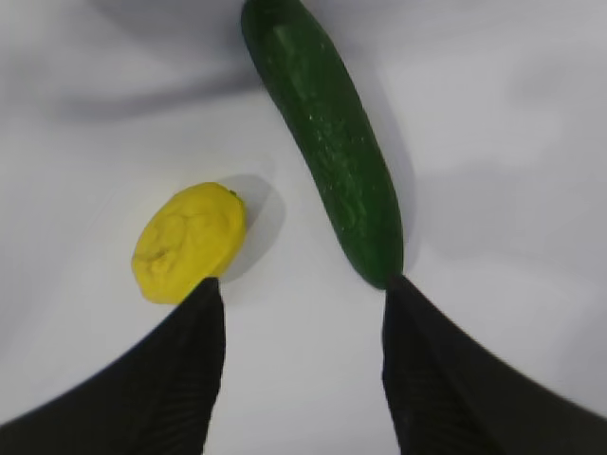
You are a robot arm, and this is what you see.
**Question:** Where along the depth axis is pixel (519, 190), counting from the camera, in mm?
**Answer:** 313

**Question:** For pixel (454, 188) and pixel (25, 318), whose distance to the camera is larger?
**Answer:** pixel (454, 188)

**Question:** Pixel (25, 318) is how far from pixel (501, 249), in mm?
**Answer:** 289

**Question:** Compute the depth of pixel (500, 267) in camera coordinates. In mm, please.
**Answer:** 310

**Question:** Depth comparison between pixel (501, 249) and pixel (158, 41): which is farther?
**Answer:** pixel (501, 249)

